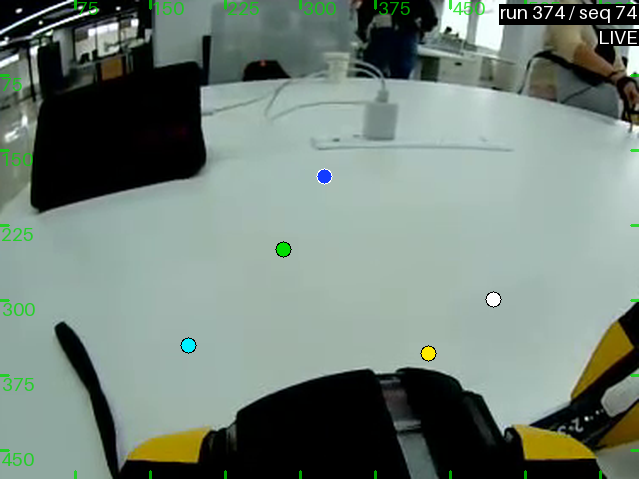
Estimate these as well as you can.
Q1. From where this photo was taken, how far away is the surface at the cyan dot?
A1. 197 millimetres

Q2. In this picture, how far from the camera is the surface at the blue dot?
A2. 389 millimetres

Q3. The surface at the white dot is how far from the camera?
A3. 224 millimetres

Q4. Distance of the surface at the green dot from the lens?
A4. 274 millimetres

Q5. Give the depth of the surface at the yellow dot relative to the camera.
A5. 189 millimetres

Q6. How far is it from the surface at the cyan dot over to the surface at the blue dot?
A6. 245 millimetres

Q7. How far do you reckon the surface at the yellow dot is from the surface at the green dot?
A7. 134 millimetres

